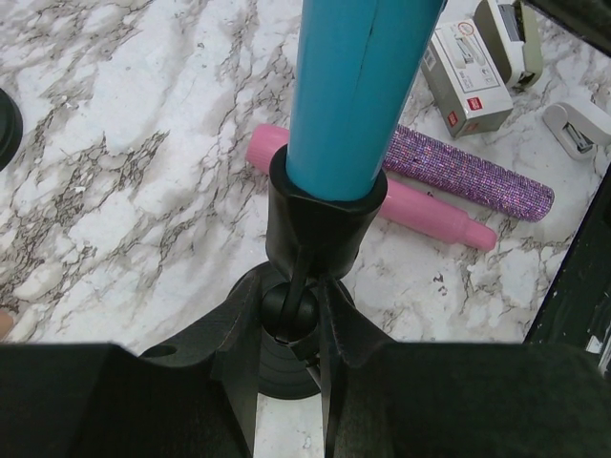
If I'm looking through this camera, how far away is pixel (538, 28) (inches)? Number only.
17.1

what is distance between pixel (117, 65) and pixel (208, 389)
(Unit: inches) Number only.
15.5

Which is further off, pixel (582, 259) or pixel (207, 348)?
pixel (582, 259)

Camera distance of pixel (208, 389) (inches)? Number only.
2.6

